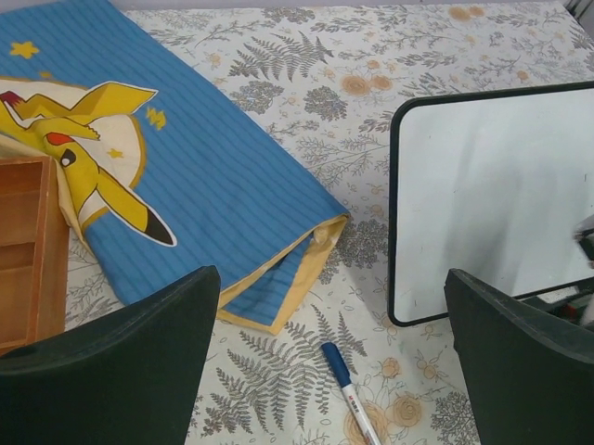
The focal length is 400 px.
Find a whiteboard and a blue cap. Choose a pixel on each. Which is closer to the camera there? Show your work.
Whiteboard: pixel (513, 159), depth ≈ 32.6 cm
Blue cap: pixel (330, 351), depth ≈ 36.4 cm
Compare the depths: 32.6 < 36.4
Answer: whiteboard
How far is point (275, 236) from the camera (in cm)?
38.1
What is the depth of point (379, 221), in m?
0.452
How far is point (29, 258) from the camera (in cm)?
34.6
